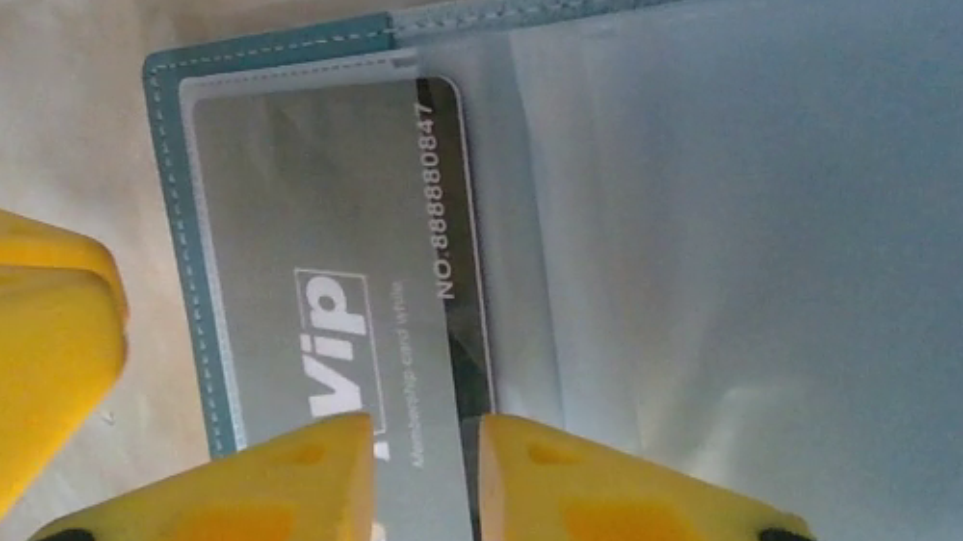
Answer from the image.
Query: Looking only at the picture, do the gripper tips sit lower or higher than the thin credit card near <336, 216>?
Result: Lower.
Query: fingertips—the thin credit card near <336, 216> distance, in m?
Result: Approximately 0.039 meters.
